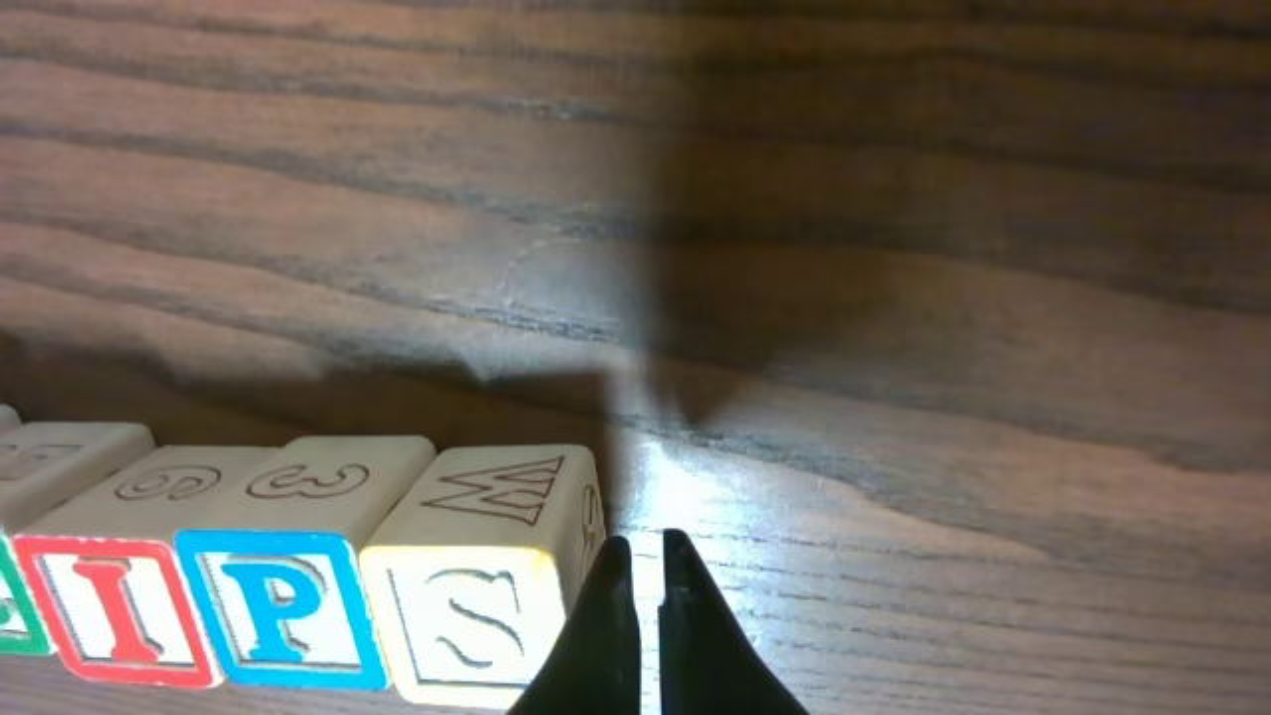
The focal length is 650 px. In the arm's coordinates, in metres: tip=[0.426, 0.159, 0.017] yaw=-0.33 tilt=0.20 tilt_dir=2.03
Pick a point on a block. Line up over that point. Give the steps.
Block: at (479, 555)
Where the gripper would land: (647, 506)
Offset right in the image ~ -0.021 m
Offset up in the image ~ 0.008 m, after correcting for the viewing angle (in raw pixels, the point is below the landing spot)
Image right, in the arm's axes = (cos(yaw), sin(yaw)) = (cos(-0.33), sin(-0.33)) = (0.946, -0.324)
Image up, in the arm's axes = (-sin(yaw), cos(yaw)) = (0.324, 0.946)
Move = offset right * image right + offset up * image up = -0.021 * (0.946, -0.324) + 0.008 * (0.324, 0.946) = (-0.017, 0.014) m
New position = tip + move = (0.426, 0.159) + (-0.017, 0.014) = (0.409, 0.173) m
Distance to move = sqrt((-0.017)**2 + 0.014**2) = 0.022 m
Lined up before the move (within 0.02 m)? 0.022 >= 0.02, so no
